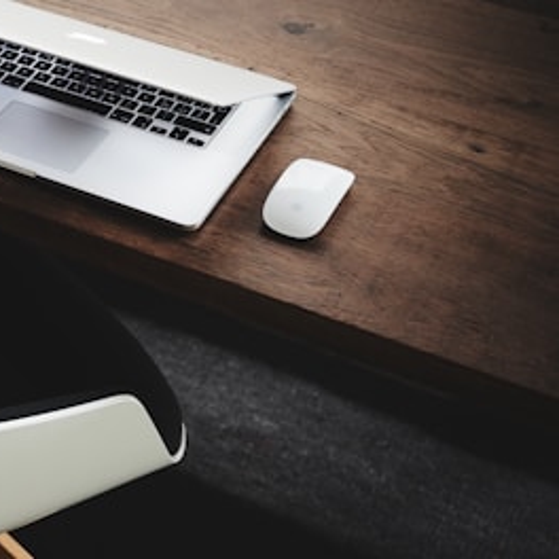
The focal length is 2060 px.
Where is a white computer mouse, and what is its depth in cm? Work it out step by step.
Position in the image: (305, 197)
Opposite edges: (269, 227), (341, 168)
Size in the image = sqrt((341 - 269)**2 + (227 - 168)**2) = 93 px
Actual size ~ 8.4 cm
Distance = focal length * actual size / size in the image = 2060 * 8.4 / 93 = 186.1 cm
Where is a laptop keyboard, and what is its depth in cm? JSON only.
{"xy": [94, 92], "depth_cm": 199.9}
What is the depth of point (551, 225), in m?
1.89
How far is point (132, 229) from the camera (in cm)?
187.1
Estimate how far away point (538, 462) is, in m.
2.53
